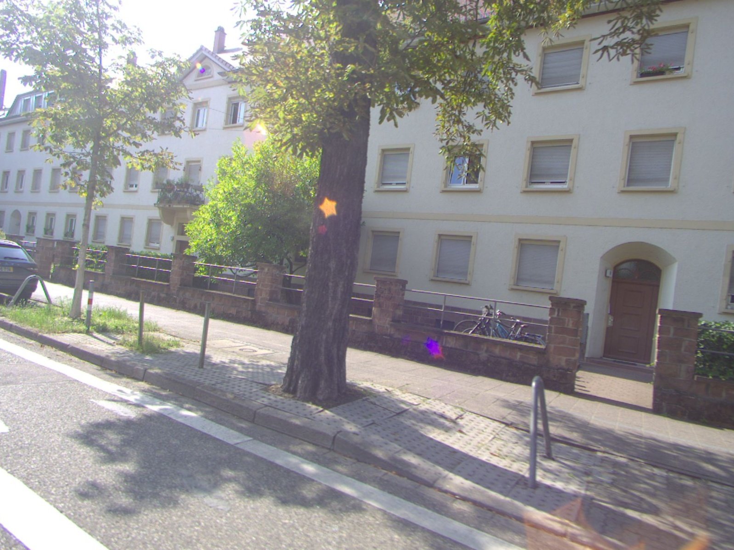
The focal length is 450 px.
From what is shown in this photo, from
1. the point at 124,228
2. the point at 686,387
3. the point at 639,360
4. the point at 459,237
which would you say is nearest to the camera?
the point at 686,387

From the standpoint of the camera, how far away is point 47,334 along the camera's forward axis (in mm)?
7363

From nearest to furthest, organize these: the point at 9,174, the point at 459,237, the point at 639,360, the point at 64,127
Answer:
the point at 64,127 → the point at 639,360 → the point at 459,237 → the point at 9,174

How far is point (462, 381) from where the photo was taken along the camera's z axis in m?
7.68

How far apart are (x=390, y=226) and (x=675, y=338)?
10.8 m

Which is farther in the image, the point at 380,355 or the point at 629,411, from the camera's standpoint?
the point at 380,355

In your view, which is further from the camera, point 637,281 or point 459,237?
point 459,237

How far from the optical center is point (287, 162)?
5.75 metres

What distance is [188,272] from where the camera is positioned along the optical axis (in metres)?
13.7

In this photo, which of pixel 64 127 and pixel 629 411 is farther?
pixel 64 127

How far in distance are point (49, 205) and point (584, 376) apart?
34225 millimetres

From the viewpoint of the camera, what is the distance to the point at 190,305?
13.1 m

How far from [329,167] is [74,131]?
7413 millimetres

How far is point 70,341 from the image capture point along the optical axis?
7096mm

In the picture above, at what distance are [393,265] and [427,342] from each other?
7.74 m

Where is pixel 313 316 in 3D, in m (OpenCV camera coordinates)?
(-0.61, 0.46, 5.15)

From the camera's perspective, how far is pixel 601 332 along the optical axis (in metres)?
13.3

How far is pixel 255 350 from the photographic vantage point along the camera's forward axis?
8.31m

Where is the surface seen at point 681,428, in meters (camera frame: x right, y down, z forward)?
(4.36, 2.06, 6.29)

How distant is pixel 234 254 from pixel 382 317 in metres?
7.66

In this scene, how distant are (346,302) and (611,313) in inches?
442

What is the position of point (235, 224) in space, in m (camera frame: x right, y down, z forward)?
(-4.14, -1.51, 14.18)

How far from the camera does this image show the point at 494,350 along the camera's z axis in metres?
8.52
